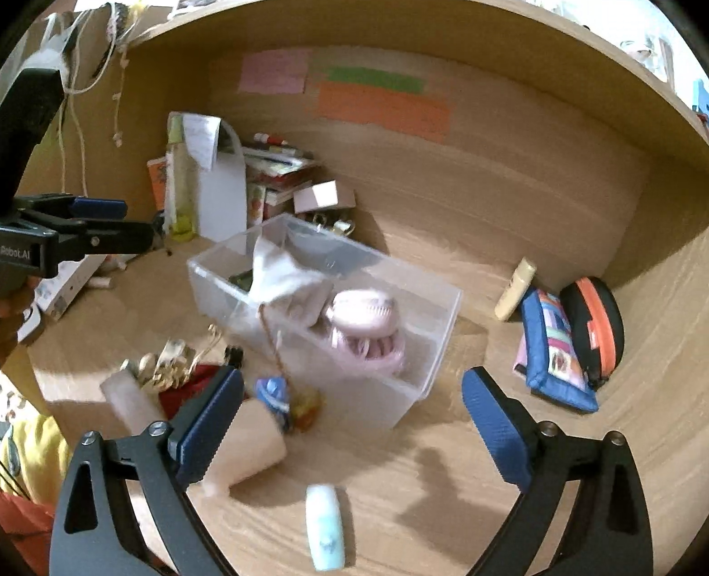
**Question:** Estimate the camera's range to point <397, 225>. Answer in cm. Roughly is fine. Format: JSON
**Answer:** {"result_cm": 43}

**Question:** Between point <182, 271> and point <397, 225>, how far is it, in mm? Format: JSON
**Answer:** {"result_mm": 335}

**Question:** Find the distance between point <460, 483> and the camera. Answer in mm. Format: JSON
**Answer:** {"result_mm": 190}

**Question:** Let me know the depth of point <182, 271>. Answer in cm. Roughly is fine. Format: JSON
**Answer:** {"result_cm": 35}

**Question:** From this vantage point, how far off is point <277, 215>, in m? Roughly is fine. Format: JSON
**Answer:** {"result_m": 0.36}

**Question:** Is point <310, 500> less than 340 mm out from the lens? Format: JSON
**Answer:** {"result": true}

